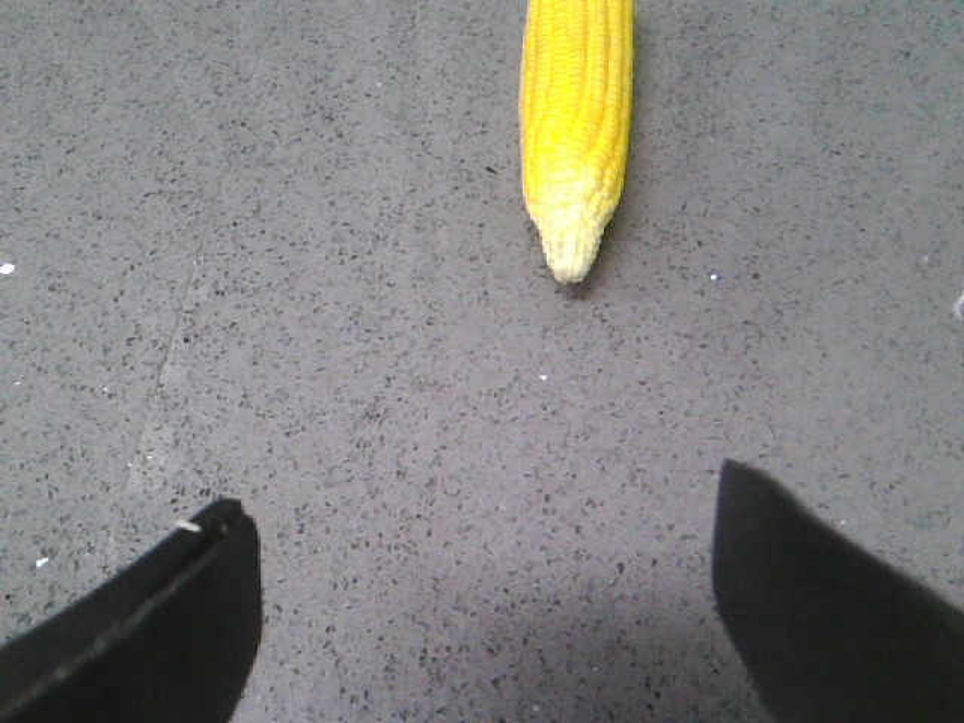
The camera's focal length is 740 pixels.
| tool tip to the corn @ (577, 48) | 0.266 metres |
